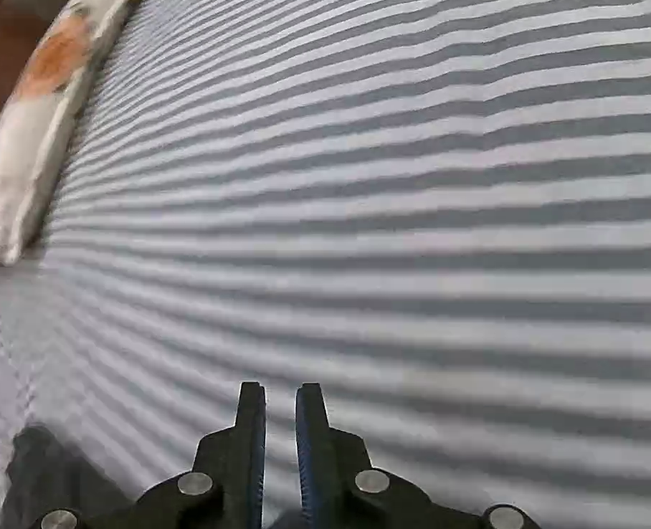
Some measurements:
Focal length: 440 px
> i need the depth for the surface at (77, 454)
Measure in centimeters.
26.9 centimeters.
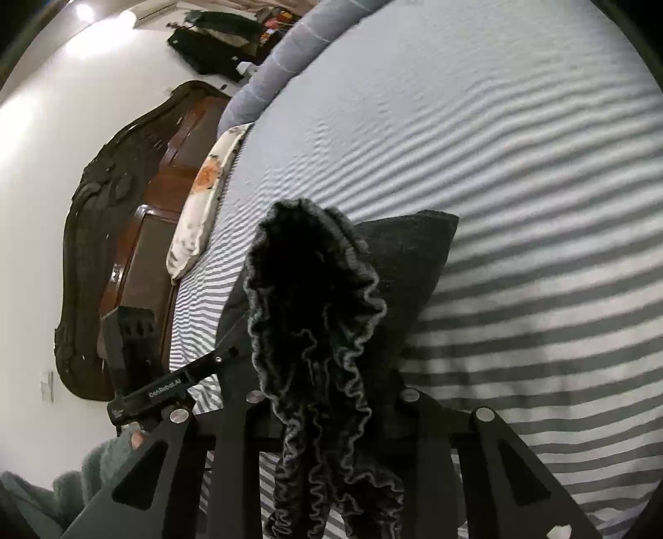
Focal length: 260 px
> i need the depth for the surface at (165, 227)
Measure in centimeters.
107.3 centimeters.
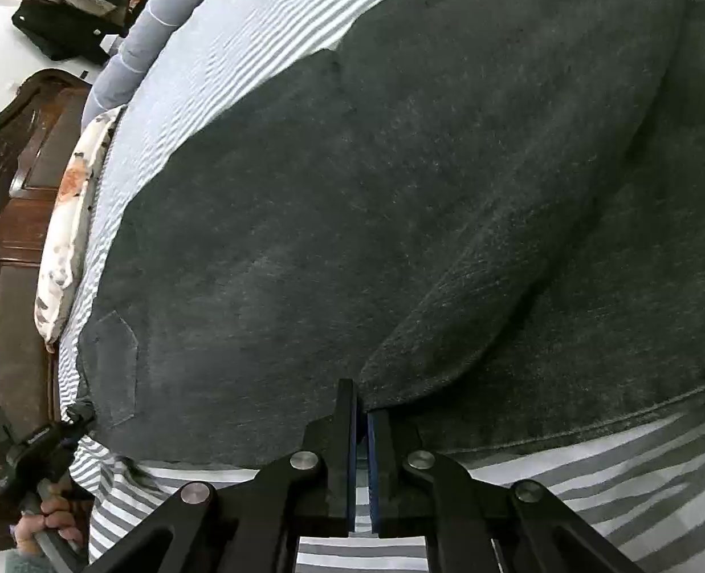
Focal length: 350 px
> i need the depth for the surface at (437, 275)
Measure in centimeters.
12.9 centimeters.
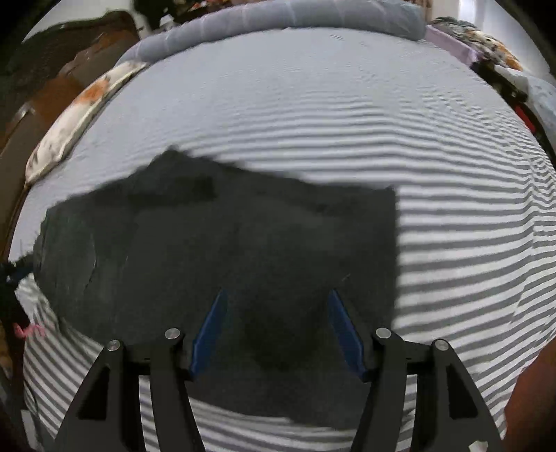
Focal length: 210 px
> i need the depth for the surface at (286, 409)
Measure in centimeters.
11.9 centimeters.
